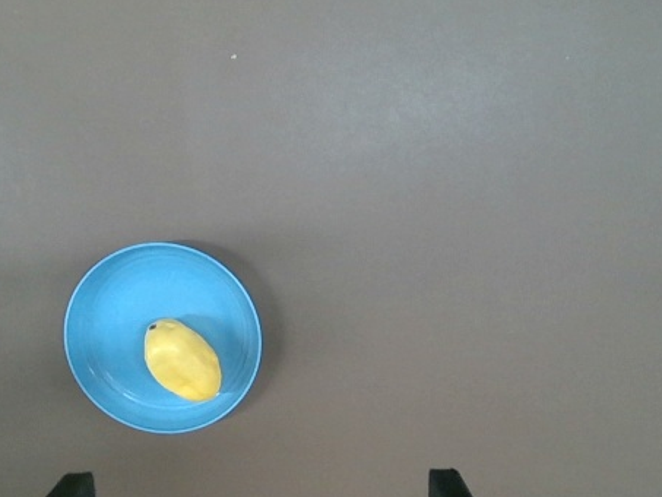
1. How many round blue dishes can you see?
Just one.
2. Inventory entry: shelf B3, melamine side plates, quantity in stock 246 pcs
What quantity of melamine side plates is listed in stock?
The entry lists 246 pieces in stock.
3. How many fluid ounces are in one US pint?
One US pint contains 16 US fluid ounces.
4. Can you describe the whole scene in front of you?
A round blue plate sits on a plain grey-brown surface, toward the lower left. On it is a yellow, potato-like object with a small dark spot near one end. The rest of the surface is almost empty, and two dark gripper tips show at the bottom edge.
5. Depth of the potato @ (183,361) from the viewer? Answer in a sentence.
The camera is 0.519 m from the potato @ (183,361).
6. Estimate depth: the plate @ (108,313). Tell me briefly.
Looks like 0.562 m.
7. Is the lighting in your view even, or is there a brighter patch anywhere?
There's a soft bright patch toward the upper right.
